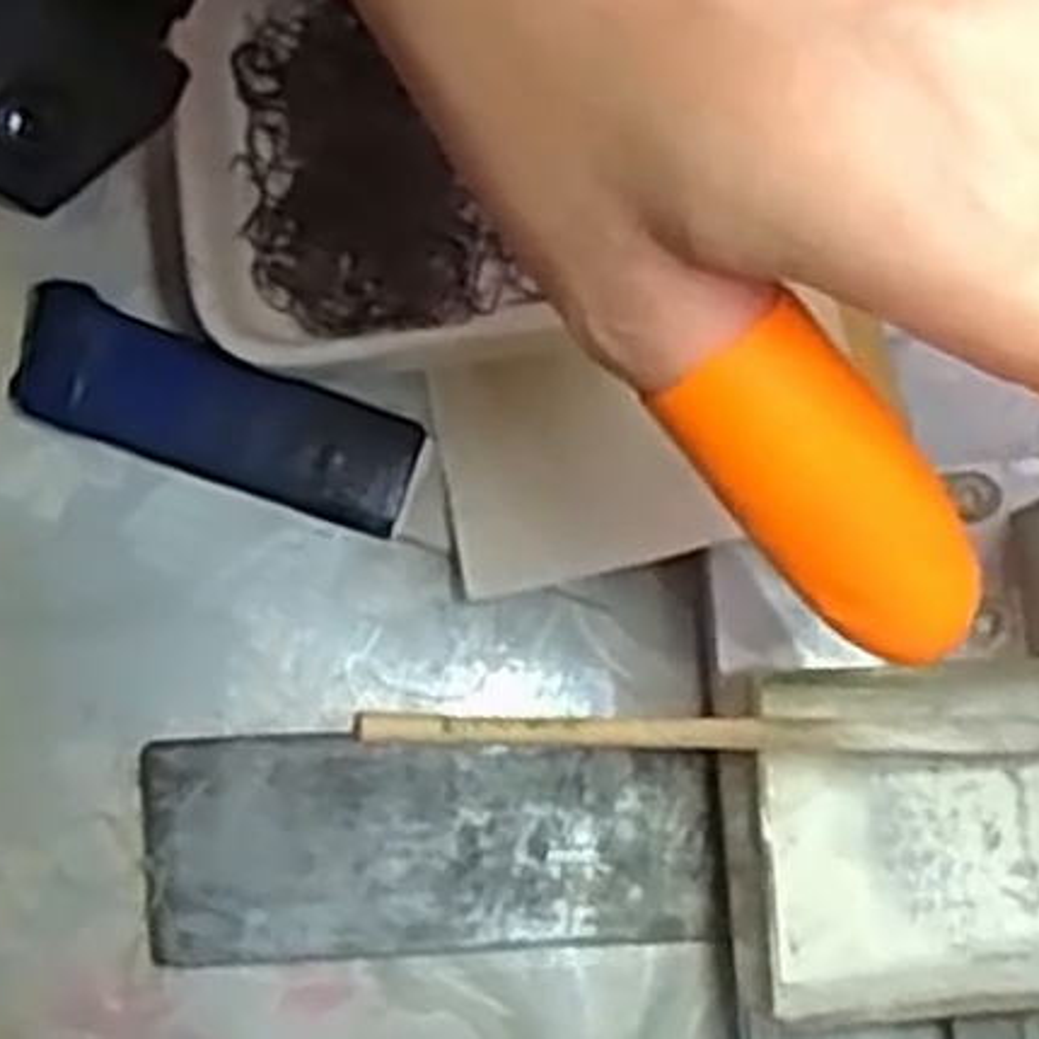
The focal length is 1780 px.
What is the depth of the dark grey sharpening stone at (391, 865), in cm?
30.7
